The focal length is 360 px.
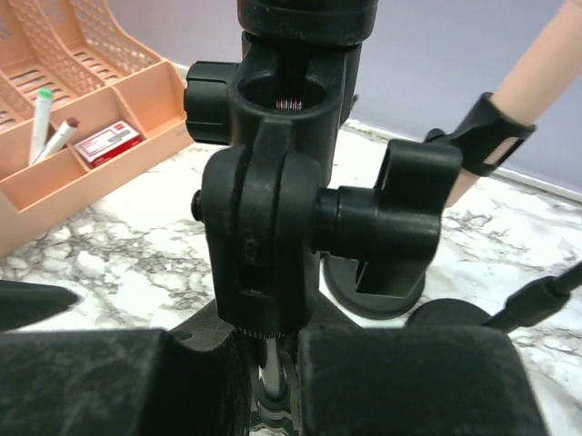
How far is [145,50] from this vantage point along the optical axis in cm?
48.0

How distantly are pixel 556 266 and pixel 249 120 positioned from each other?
1.609 feet

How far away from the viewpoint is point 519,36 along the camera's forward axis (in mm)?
403

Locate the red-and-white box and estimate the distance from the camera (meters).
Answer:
[105,146], 0.429 meters

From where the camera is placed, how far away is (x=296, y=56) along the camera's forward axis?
0.247 feet

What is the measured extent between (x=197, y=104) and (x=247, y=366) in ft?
0.191

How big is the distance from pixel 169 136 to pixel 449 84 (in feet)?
1.236

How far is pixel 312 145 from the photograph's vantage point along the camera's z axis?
0.063m

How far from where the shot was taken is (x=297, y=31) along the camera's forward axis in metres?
0.071

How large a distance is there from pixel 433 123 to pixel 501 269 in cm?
23.1

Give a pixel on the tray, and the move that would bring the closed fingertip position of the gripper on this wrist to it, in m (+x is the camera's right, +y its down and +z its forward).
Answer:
[55,194], offset (-0.253, -0.047, 0.233)

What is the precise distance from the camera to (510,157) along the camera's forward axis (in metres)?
0.515

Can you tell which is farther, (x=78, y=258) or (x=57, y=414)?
(x=78, y=258)

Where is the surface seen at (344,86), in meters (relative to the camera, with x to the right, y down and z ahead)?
(0.010, -0.028, 0.073)

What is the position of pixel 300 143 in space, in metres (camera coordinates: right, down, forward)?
(0.001, -0.013, 0.061)

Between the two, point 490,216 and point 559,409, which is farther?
point 490,216

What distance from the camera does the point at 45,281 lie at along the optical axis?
36.7cm

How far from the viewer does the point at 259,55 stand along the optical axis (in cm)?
7.4

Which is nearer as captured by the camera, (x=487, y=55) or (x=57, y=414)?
(x=57, y=414)
